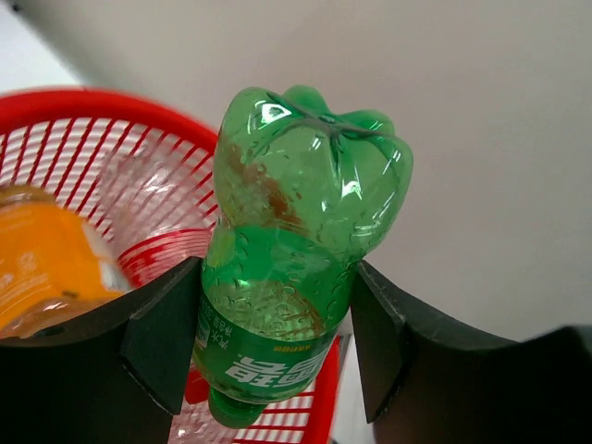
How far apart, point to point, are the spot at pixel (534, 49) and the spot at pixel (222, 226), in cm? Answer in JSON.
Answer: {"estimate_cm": 40.2}
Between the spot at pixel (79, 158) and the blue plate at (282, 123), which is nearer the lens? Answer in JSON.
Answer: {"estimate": null}
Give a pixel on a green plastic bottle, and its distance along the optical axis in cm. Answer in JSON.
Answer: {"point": [298, 243], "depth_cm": 11.4}
